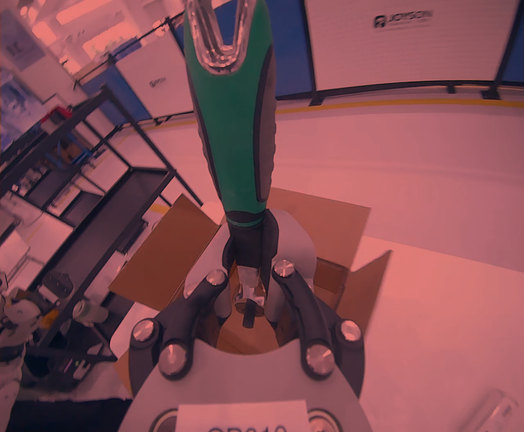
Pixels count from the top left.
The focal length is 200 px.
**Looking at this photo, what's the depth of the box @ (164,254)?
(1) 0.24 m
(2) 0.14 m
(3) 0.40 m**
3

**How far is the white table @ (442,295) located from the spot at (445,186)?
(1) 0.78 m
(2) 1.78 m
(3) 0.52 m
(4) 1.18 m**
4

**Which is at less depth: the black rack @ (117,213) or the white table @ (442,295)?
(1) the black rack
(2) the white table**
2

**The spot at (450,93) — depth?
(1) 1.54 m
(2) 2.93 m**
1

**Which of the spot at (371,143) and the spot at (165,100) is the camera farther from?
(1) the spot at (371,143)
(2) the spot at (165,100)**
2

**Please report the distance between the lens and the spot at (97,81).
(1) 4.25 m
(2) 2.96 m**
2

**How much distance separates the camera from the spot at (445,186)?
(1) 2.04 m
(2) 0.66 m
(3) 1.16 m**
3

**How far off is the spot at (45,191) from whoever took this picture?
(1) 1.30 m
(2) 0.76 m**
1

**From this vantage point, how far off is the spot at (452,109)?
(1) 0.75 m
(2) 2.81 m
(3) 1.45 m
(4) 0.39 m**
3

